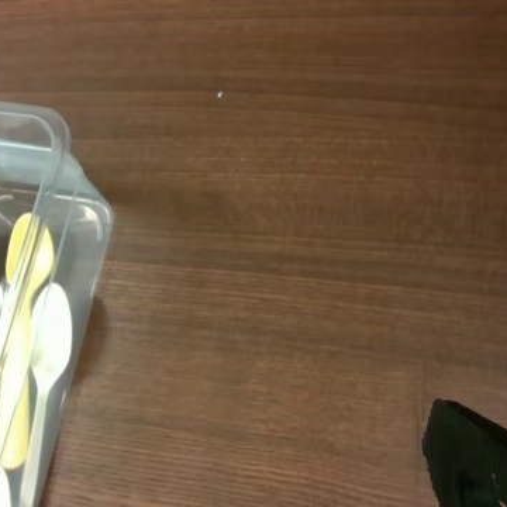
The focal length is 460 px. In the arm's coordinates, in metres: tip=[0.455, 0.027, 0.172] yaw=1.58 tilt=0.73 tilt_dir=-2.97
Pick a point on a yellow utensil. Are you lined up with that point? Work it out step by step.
Yellow utensil: pixel (11, 424)
Going straight down, the gripper lands at: (248, 401)
Error right in the image ≈ -0.143 m
Error up in the image ≈ -0.015 m
Image right, in the arm's axes = (cos(yaw), sin(yaw)) = (cos(1.58), sin(1.58)) = (-0.009, 1.000)
Image up, in the arm's axes = (-sin(yaw), cos(yaw)) = (-1.000, -0.009)
Move = error right * image right + error up * image up = -0.143 * (-0.009, 1.000) + (-0.015) * (-1.000, -0.009) = (0.016, -0.143) m
Goal = tip + move = (0.455, 0.027) + (0.016, -0.143) = (0.471, -0.116) m
Length of the move = sqrt(0.016^2 + (-0.143)^2) = 0.144 m
Lined up (within 0.02 m)? 0.144 >= 0.02, so no
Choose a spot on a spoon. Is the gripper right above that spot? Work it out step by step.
Spoon: pixel (52, 316)
Going straight down, the gripper lands at: (248, 401)
Error right in the image ≈ -0.119 m
Error up in the image ≈ 0.049 m
Image right, in the arm's axes = (cos(yaw), sin(yaw)) = (cos(1.58), sin(1.58)) = (-0.009, 1.000)
Image up, in the arm's axes = (-sin(yaw), cos(yaw)) = (-1.000, -0.009)
Move = error right * image right + error up * image up = -0.119 * (-0.009, 1.000) + 0.049 * (-1.000, -0.009) = (-0.048, -0.119) m
Goal = tip + move = (0.455, 0.027) + (-0.048, -0.119) = (0.407, -0.092) m
Length of the move = sqrt((-0.048)^2 + (-0.119)^2) = 0.128 m
Lined up (within 0.02 m)? 0.128 >= 0.02, so no
